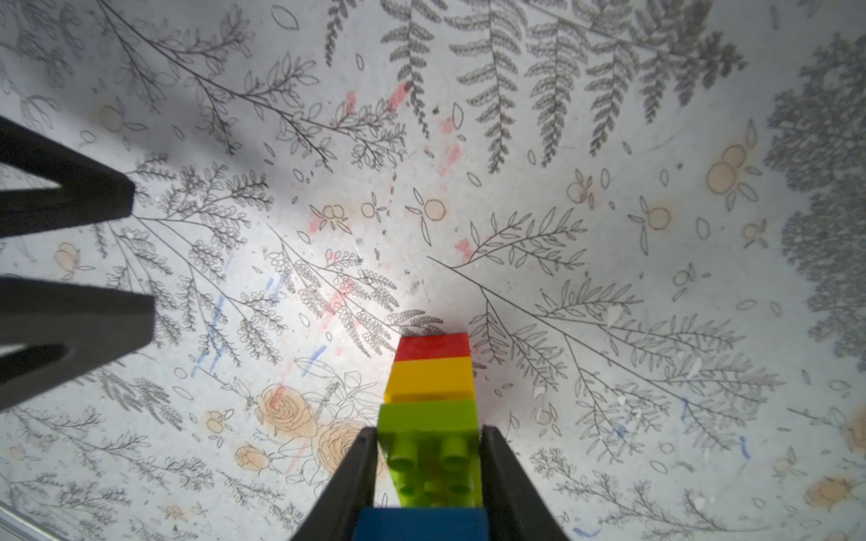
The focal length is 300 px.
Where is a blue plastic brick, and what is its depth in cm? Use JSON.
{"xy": [386, 523], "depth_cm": 7.3}
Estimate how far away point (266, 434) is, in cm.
16.1
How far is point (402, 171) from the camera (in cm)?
12.1
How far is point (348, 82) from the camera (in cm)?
11.3
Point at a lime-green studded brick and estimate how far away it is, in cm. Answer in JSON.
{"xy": [428, 433], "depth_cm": 9.2}
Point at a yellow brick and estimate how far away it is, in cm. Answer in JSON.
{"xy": [431, 378], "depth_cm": 11.0}
